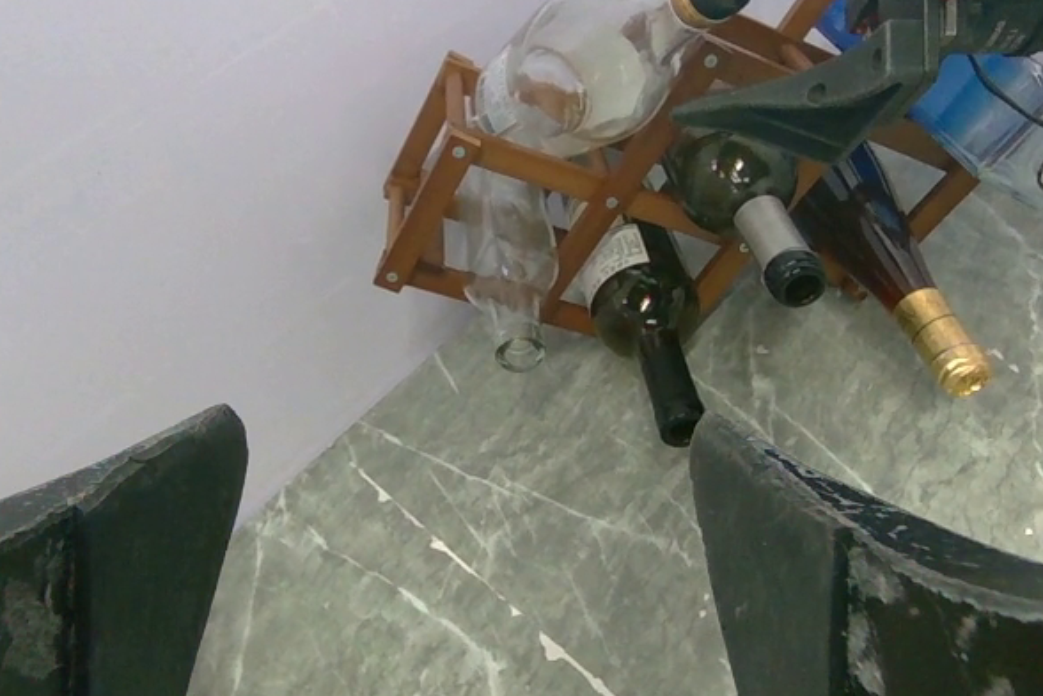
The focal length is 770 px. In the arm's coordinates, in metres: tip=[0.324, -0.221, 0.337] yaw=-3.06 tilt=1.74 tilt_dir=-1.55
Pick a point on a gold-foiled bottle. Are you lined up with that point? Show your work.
Gold-foiled bottle: at (909, 288)
Where the gripper would land if it went straight down: below the image
Error right in the image ≈ 0.175 m
Error up in the image ≈ 0.269 m
Image right, in the arm's axes = (cos(yaw), sin(yaw)) = (cos(-3.06), sin(-3.06)) = (-0.997, -0.082)
Image up, in the arm's axes = (-sin(yaw), cos(yaw)) = (0.082, -0.997)
Move = error right × image right + error up × image up = 0.175 × (-0.997, -0.082) + 0.269 × (0.082, -0.997) = (-0.152, -0.283) m
Goal = tip + move = (0.324, -0.221) + (-0.152, -0.283) = (0.172, -0.504) m
Distance to move = √((-0.152)² + (-0.283)²) = 0.321 m
Lined up (within 0.02 m)? 0.321 ≥ 0.02, so no
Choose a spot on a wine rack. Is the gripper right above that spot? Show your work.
Wine rack: at (421, 199)
Where the gripper would land if it went straight down: below the image
Error right in the image ≈ -0.091 m
Error up in the image ≈ 0.320 m
Image right, in the arm's axes = (cos(yaw), sin(yaw)) = (cos(-3.06), sin(-3.06)) = (-0.997, -0.082)
Image up, in the arm's axes = (-sin(yaw), cos(yaw)) = (0.082, -0.997)
Move = error right × image right + error up × image up = -0.091 × (-0.997, -0.082) + 0.320 × (0.082, -0.997) = (0.117, -0.312) m
Goal = tip + move = (0.324, -0.221) + (0.117, -0.312) = (0.441, -0.533) m
Distance to move = √(0.117² + (-0.312)²) = 0.333 m
Lined up (within 0.02 m)? 0.333 ≥ 0.02, so no
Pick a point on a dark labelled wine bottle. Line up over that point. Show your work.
Dark labelled wine bottle: at (643, 306)
Where the gripper would land if it went straight down: below the image
Error right in the image ≈ 0.020 m
Error up in the image ≈ 0.293 m
Image right, in the arm's axes = (cos(yaw), sin(yaw)) = (cos(-3.06), sin(-3.06)) = (-0.997, -0.082)
Image up, in the arm's axes = (-sin(yaw), cos(yaw)) = (0.082, -0.997)
Move = error right × image right + error up × image up = 0.020 × (-0.997, -0.082) + 0.293 × (0.082, -0.997) = (0.004, -0.294) m
Goal = tip + move = (0.324, -0.221) + (0.004, -0.294) = (0.328, -0.515) m
Distance to move = √(0.004² + (-0.294)²) = 0.294 m
Already lined up (within 0.02 m)? 0.294 ≥ 0.02, so no
